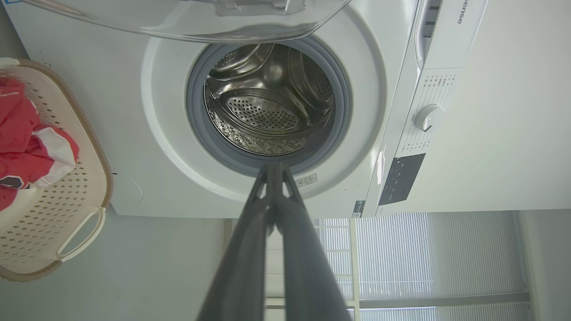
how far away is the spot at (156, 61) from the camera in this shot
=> Approximately 40.7 cm.
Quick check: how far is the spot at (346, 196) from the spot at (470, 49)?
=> Approximately 39.6 cm.
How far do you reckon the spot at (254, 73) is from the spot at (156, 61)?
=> Approximately 41.5 cm.
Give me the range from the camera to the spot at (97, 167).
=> Approximately 44.2 cm.
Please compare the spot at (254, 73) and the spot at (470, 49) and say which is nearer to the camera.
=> The spot at (470, 49).
